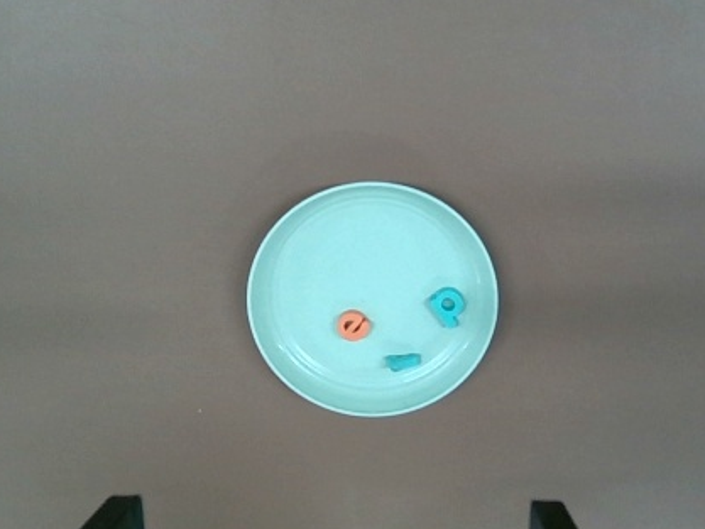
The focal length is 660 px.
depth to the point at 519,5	0.471m
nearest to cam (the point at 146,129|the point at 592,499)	The point at 146,129
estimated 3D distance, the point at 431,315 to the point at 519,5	0.247m
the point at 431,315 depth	0.541m
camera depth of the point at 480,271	0.514m
